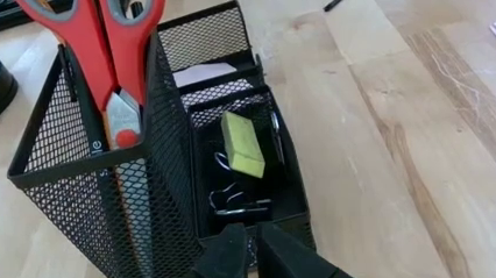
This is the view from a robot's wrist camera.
fingertips to the yellow-green eraser @ (241, 145), forward component along the approach axis only?
4.2 inches along the approach axis.
